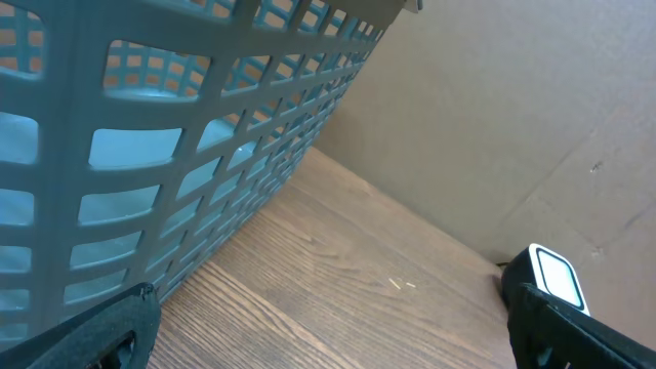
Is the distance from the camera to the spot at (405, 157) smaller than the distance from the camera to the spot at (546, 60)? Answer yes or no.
no
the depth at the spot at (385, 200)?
It's about 61.1 cm away.
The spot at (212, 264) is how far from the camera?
Somewhere near 31.1 cm.
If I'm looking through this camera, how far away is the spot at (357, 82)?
About 60.6 cm from the camera.
